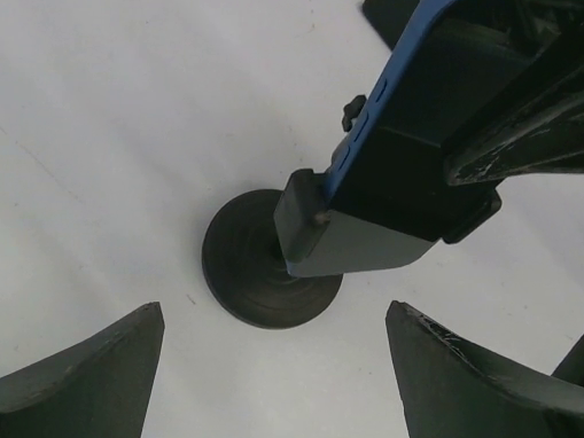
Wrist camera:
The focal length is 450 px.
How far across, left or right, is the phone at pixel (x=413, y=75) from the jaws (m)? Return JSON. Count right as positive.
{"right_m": 0.043}
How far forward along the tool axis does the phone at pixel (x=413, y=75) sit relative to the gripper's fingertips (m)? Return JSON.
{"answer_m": 0.046}
